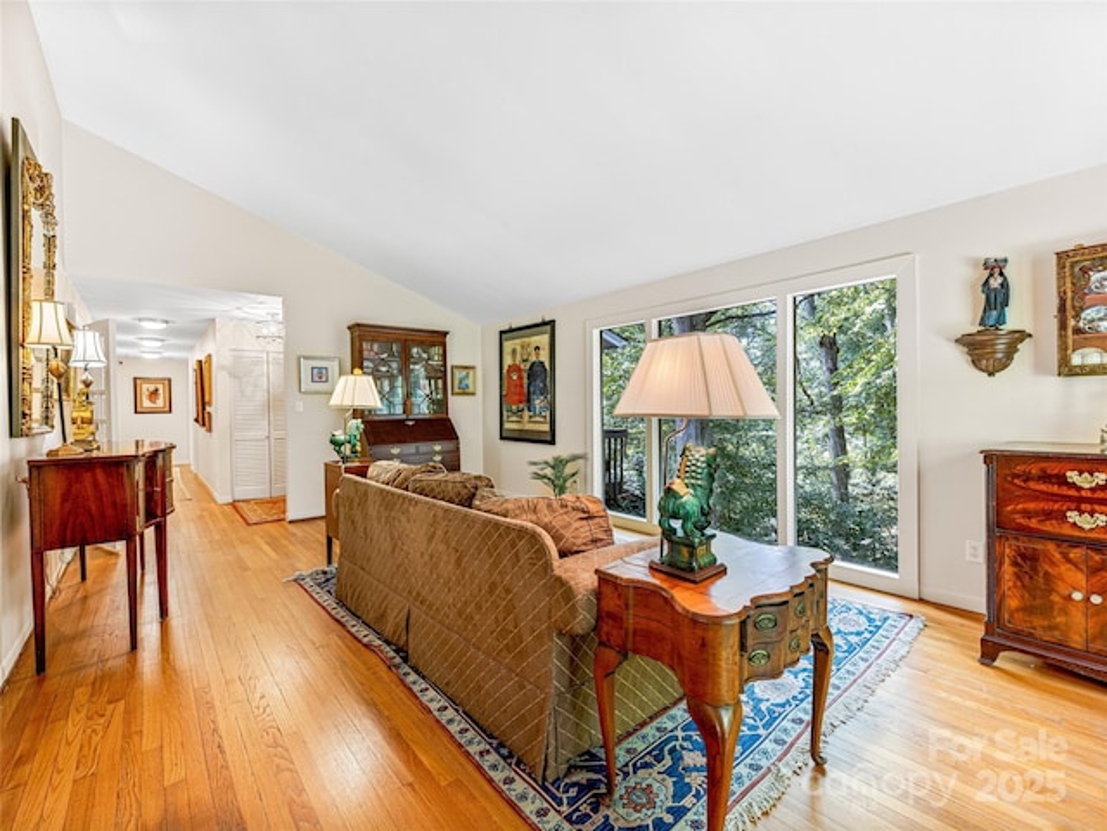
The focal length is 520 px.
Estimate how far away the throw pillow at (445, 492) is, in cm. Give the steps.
Edge pixels: (414, 476), (493, 488)
True size ≈ 33.5 cm
Size in pixels = √((493 − 414)² + (488 − 476)²) = 80 px
Distance from the camera = focal length × true size / size in pixels = 520 × 33.5 / 80 = 217.8 cm
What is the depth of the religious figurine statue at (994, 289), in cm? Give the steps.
Edge pixels: (997, 257), (993, 329)
True size ≈ 36.6 cm
Size in pixels = √((997 − 993)² + (329 − 257)²) = 72 px
Distance from the camera = focal length × true size / size in pixels = 520 × 36.6 / 72 = 264.3 cm
